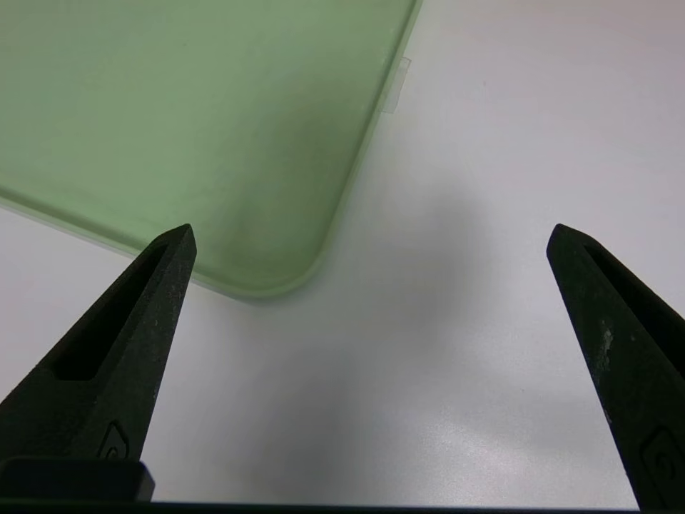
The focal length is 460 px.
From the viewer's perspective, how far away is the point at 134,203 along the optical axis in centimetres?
23.3

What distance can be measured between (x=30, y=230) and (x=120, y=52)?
107mm

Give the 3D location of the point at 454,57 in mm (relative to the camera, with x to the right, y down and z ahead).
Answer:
(56, -100, 233)

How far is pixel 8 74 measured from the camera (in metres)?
0.250

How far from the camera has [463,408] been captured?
0.207 m

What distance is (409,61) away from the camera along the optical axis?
0.235 metres

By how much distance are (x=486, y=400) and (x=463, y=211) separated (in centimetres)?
8.7

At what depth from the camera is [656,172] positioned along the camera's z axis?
0.714 feet

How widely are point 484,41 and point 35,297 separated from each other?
0.262 m

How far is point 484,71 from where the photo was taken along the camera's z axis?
0.231m

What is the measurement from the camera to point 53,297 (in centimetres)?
22.9

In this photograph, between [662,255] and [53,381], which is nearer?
[53,381]

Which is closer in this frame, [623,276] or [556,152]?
[623,276]

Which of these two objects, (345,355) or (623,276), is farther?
(345,355)

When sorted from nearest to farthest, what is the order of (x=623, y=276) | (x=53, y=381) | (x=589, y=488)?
1. (x=53, y=381)
2. (x=623, y=276)
3. (x=589, y=488)

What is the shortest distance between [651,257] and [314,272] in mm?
153

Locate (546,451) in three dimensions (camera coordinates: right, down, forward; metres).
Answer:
(0.088, 0.085, 0.202)

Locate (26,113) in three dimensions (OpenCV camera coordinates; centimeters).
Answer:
(-17.2, -7.8, 24.5)

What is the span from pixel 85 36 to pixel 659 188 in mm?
304

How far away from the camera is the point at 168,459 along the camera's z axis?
21.3 cm

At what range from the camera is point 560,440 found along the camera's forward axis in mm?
202

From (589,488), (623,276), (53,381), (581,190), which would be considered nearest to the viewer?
(53,381)

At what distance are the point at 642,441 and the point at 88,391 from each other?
8.9cm
